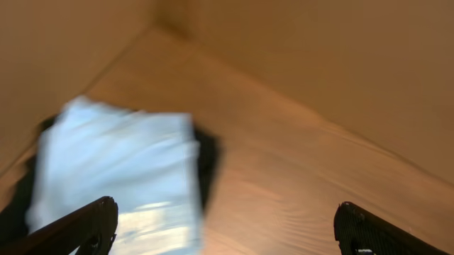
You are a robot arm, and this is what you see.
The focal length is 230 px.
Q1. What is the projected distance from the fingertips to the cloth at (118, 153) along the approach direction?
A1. About 303 millimetres.

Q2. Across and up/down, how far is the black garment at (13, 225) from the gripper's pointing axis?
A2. 335 millimetres to the left, 222 millimetres down.

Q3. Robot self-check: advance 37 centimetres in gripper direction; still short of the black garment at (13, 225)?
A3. No.

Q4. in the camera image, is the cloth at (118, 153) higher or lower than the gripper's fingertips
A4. Higher.

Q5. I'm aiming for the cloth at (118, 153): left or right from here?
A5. Left.

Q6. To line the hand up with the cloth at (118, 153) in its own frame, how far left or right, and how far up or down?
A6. 209 millimetres to the left, 165 millimetres down.

